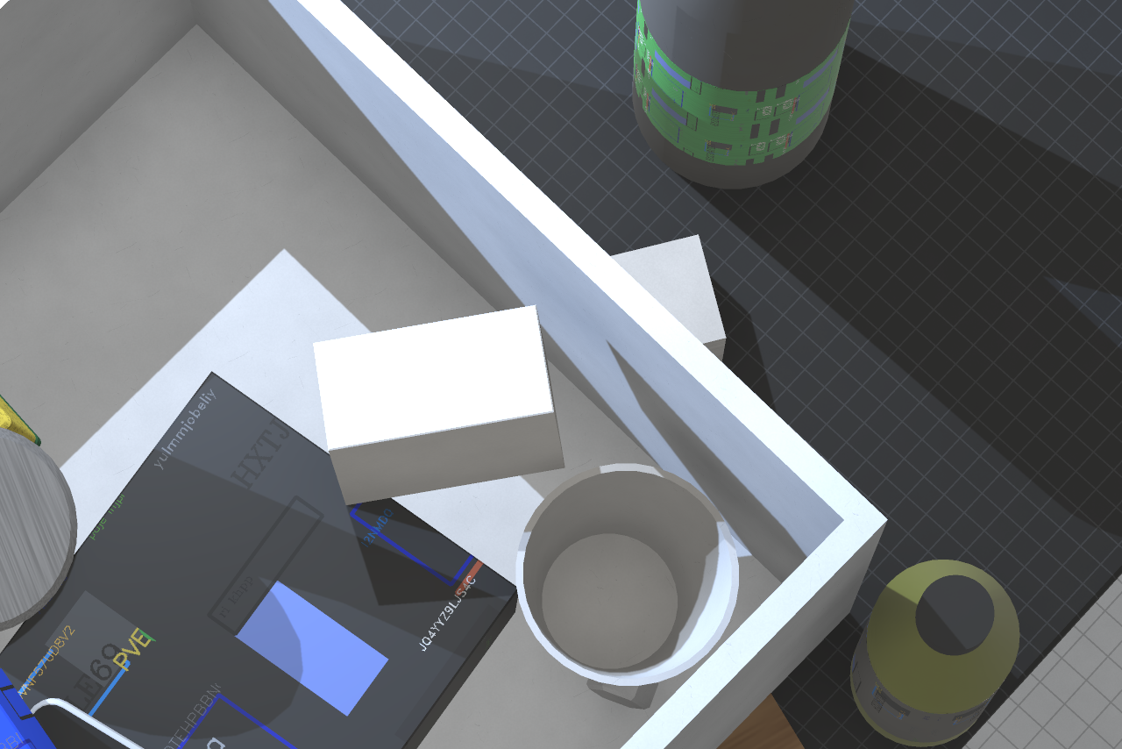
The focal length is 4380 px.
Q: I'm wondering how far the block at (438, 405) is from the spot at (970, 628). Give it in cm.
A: Going straight from the spot at (970, 628) to the block at (438, 405) covers 23 centimetres.
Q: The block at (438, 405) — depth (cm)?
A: Looking through the camera, the block at (438, 405) is about 173 centimetres away.
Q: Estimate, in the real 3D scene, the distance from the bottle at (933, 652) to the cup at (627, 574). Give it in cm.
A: The vector from the bottle at (933, 652) to the cup at (627, 574) has a length of 17 centimetres.
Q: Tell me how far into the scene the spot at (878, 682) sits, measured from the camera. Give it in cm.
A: The spot at (878, 682) appears at a camera distance of 178 centimetres.
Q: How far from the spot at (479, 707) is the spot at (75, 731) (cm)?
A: The distance separating the spot at (75, 731) and the spot at (479, 707) is roughly 21 centimetres.
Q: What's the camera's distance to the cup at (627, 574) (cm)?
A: The depth of the cup at (627, 574) is 185 centimetres.
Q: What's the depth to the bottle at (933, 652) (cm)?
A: The bottle at (933, 652) has a depth from the camera of 173 centimetres.
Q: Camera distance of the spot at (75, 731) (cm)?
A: In camera coordinates, the spot at (75, 731) has a depth of 173 centimetres.
